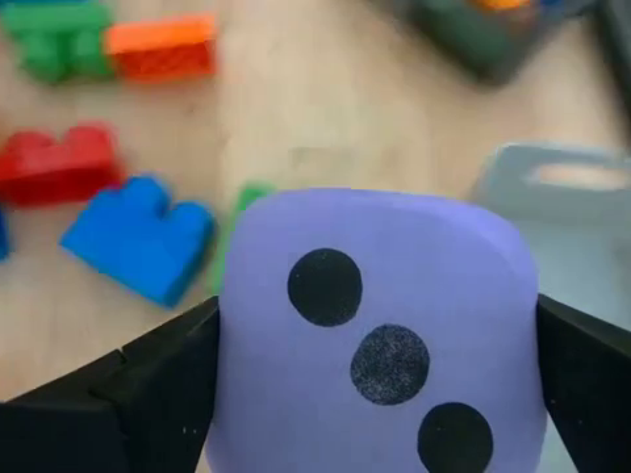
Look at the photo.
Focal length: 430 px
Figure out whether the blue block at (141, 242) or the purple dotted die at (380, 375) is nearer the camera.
The purple dotted die.
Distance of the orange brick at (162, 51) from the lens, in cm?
26.5 centimetres.
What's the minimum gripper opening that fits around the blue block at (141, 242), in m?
0.064 metres.
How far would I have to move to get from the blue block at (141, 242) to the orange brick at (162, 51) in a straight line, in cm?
12.9 centimetres.
